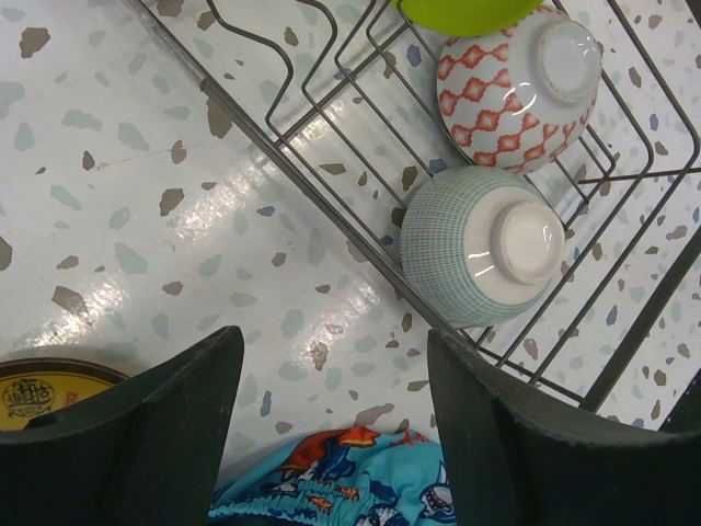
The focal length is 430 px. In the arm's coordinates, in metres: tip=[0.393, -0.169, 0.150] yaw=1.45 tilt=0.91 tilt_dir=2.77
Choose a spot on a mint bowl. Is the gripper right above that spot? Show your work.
Mint bowl: pixel (483, 246)
Going straight down, the gripper lands at: (276, 308)
Error right in the image: about 0.107 m
Error up in the image: about 0.039 m
Image right, in the arm's axes = (cos(yaw), sin(yaw)) = (cos(1.45), sin(1.45)) = (0.121, 0.993)
Image up, in the arm's axes = (-sin(yaw), cos(yaw)) = (-0.993, 0.121)
Move = error right * image right + error up * image up = 0.107 * (0.121, 0.993) + 0.039 * (-0.993, 0.121) = (-0.026, 0.111) m
Target = tip + move = (0.393, -0.169) + (-0.026, 0.111) = (0.367, -0.058) m
Distance to move = sqrt((-0.026)^2 + 0.111^2) = 0.114 m
Lined up (within 0.02 m)? 0.114 >= 0.02, so no
